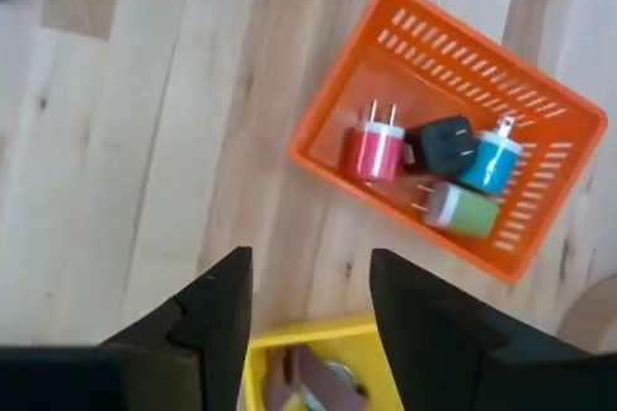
* **the orange bin at (464, 155) L-R distance from jaws (inches; count right as positive):** 4.1
* **the orange bin at (464, 155) forward distance from tips along the gripper's pointing direction (inches):** 5.7
